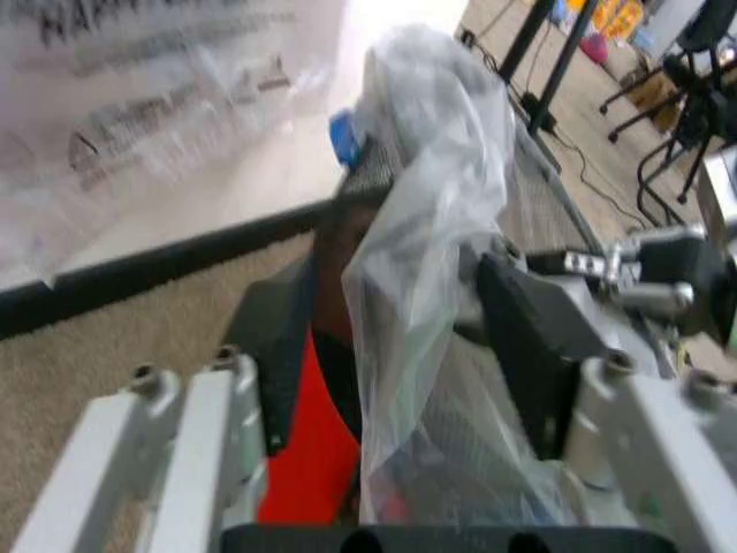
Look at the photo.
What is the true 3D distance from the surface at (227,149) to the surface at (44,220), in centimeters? approximately 15.9 centimeters
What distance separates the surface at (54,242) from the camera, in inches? approximately 9.7 inches
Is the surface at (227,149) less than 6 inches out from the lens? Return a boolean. false
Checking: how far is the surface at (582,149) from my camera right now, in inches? approximately 70.6 inches
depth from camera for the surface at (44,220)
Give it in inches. approximately 9.3 inches
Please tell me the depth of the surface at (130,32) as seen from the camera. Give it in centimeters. approximately 24.9 centimeters
